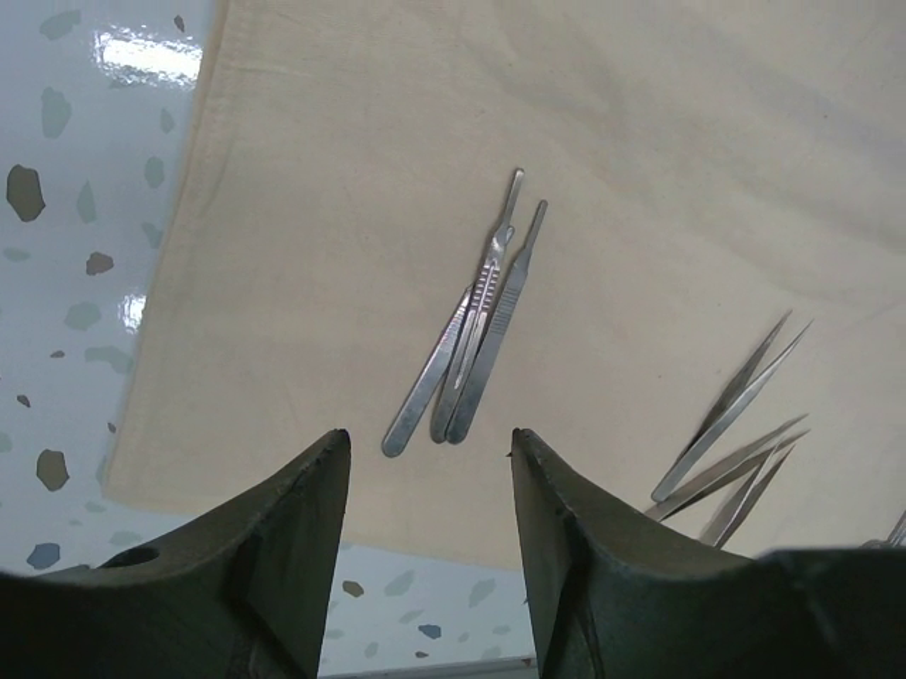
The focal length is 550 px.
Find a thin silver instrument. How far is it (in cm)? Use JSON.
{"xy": [473, 389], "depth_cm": 27.4}
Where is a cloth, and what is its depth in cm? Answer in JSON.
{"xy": [712, 149], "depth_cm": 25.8}
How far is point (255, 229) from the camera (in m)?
0.23
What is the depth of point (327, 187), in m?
0.23
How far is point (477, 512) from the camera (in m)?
0.30
